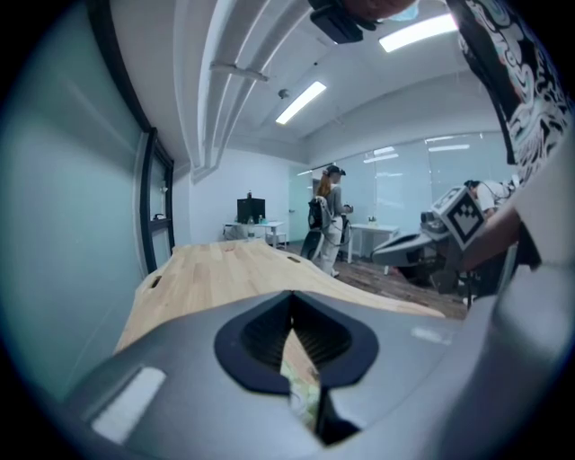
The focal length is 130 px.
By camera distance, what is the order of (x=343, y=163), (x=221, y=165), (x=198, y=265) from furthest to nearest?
(x=343, y=163) → (x=221, y=165) → (x=198, y=265)

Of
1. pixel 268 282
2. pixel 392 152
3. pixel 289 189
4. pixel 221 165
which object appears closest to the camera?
pixel 268 282

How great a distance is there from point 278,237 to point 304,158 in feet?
8.982

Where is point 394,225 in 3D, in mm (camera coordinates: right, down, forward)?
(2132, 8, 2361)

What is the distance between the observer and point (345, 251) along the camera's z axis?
9.853 ft

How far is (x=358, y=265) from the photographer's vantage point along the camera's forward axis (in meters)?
2.482

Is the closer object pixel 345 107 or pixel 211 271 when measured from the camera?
pixel 211 271

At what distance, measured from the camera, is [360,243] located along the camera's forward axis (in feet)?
9.155

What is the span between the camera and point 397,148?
2161 mm

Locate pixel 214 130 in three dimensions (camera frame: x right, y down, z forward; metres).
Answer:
(-0.943, -1.172, 1.357)

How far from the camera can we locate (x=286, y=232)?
3.995 meters

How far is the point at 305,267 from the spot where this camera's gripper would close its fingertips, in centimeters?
57.6

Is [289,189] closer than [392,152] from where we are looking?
No

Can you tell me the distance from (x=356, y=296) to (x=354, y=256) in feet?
9.599

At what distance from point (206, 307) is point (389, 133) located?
12.413ft

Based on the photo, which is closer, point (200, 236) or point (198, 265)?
point (198, 265)

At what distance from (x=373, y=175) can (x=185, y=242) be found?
3.855m

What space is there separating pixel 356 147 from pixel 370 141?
0.400 m

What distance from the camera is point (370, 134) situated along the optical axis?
100.95 inches

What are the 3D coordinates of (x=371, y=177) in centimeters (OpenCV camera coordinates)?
(186.3, -108.5, 274.4)

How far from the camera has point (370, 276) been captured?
202.8 cm

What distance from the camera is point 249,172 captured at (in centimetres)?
329.1

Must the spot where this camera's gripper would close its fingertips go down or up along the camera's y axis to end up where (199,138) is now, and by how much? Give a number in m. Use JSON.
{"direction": "up", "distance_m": 1.227}

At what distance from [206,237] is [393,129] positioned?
4761 mm

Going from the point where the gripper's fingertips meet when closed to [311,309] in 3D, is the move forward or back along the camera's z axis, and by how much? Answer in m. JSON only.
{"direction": "back", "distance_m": 0.028}

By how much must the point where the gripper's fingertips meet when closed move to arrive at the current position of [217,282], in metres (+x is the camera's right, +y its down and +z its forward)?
(-0.294, 0.177, 0.367)

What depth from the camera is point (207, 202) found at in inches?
108.82
